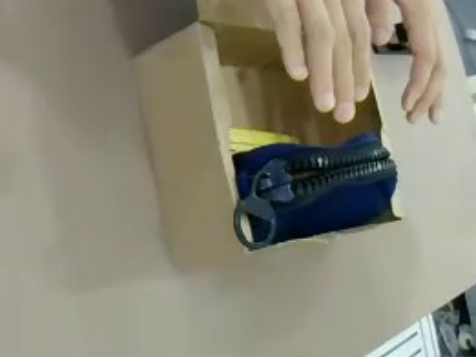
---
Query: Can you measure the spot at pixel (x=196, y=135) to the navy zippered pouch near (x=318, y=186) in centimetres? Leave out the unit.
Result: 10.3
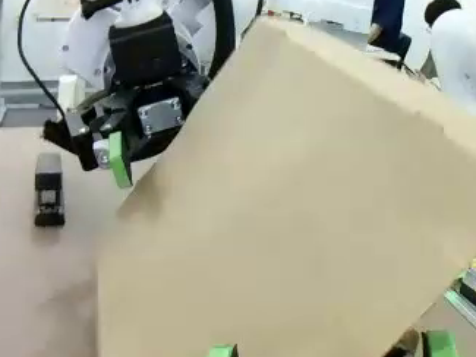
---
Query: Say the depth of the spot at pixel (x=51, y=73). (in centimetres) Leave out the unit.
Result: 348.6
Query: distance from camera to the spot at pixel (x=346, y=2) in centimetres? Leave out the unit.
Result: 233.8
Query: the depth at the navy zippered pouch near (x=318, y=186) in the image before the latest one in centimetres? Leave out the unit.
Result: 51.7
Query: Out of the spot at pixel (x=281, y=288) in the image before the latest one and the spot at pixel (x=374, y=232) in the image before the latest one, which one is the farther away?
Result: spot at pixel (x=374, y=232) in the image before the latest one
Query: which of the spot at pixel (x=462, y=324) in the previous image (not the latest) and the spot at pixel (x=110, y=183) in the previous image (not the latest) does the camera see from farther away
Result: spot at pixel (x=462, y=324) in the previous image (not the latest)
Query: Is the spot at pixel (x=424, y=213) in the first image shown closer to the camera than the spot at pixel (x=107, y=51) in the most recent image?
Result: No.
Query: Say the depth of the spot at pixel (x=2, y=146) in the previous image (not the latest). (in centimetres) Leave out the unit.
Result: 44.8
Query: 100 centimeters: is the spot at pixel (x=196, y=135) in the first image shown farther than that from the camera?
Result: No.
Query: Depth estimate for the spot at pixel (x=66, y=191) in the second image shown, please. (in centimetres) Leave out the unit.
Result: 59.6
